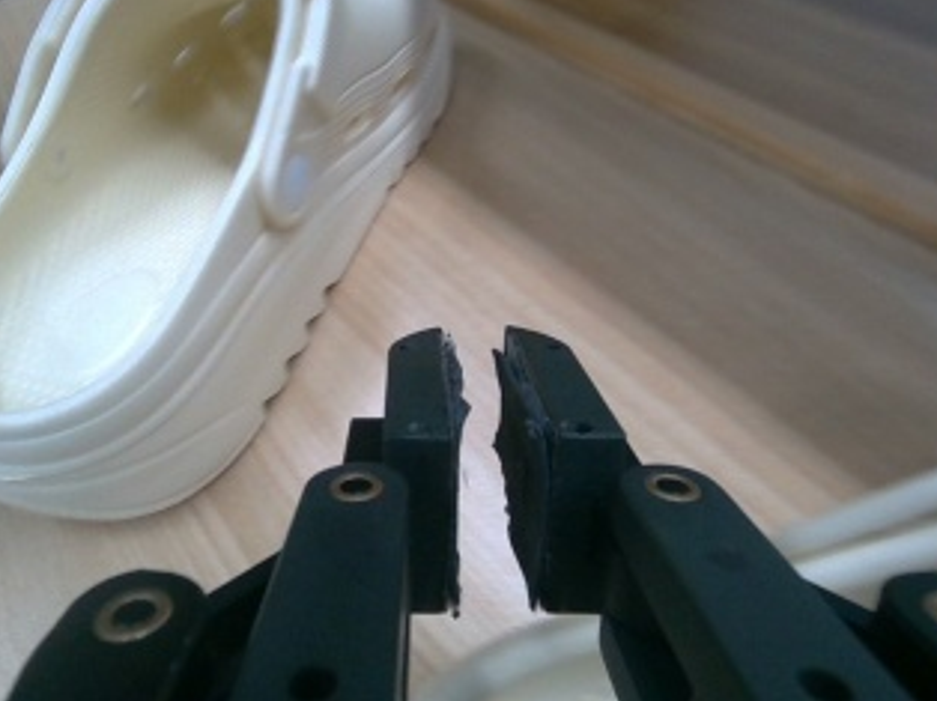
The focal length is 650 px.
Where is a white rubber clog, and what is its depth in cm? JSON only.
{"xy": [273, 147], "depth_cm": 17.0}
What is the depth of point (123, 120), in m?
0.23
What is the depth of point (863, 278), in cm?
21.7
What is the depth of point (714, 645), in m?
0.05
